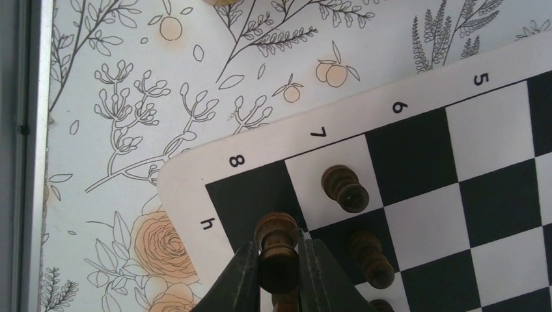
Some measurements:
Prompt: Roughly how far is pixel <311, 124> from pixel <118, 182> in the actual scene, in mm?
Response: 90

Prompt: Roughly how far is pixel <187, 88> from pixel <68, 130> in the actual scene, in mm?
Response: 54

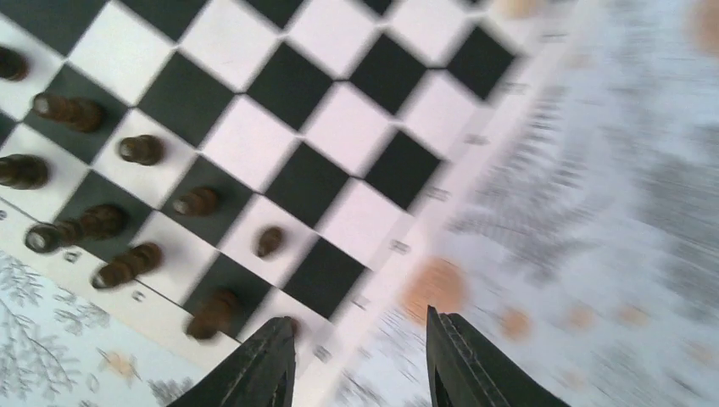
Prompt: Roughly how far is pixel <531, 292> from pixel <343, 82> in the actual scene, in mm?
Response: 164

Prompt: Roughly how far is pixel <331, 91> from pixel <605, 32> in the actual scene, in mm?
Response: 162

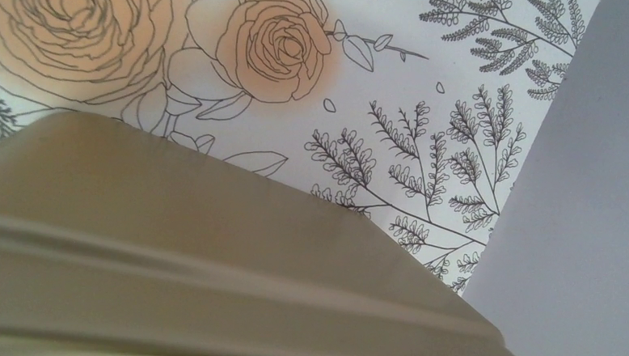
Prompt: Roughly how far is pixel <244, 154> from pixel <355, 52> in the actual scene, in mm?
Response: 40

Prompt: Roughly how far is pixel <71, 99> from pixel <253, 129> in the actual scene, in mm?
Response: 39

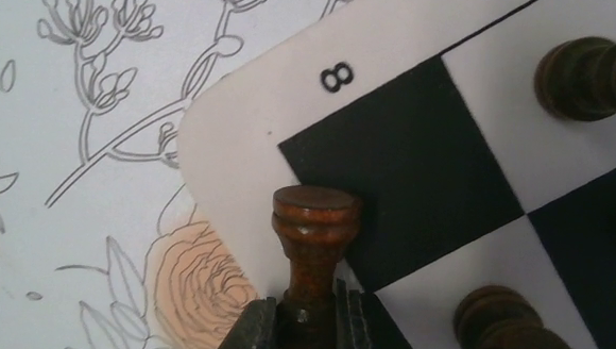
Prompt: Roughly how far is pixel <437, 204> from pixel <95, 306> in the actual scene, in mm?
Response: 80

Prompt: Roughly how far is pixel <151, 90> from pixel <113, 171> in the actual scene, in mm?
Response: 20

